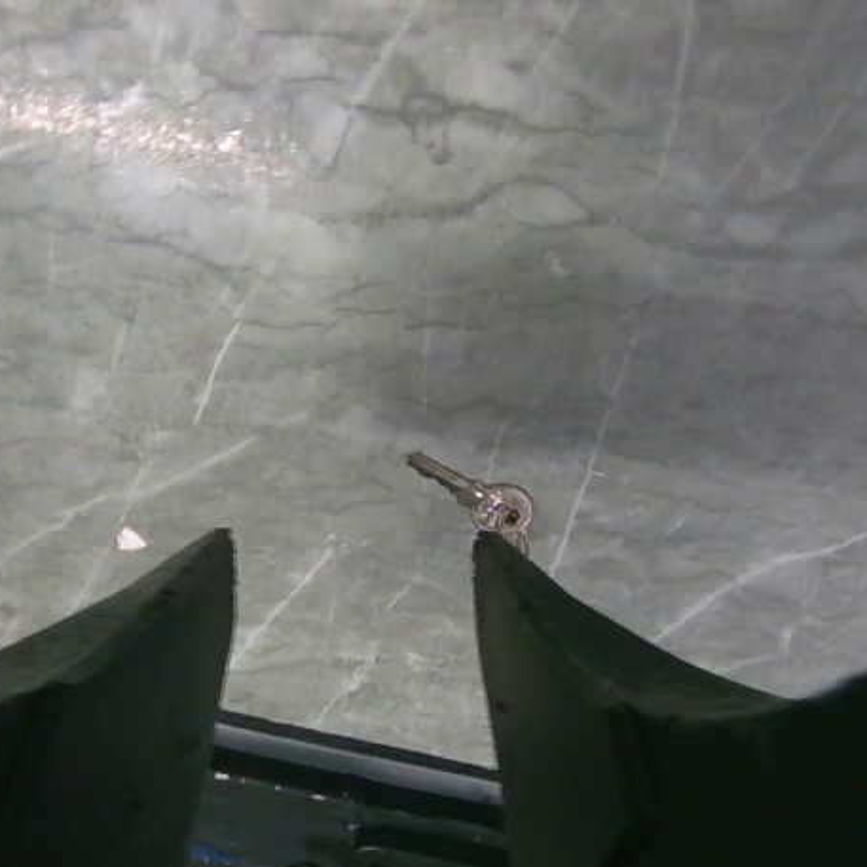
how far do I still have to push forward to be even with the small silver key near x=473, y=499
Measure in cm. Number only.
3.0
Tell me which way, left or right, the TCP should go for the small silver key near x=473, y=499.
right
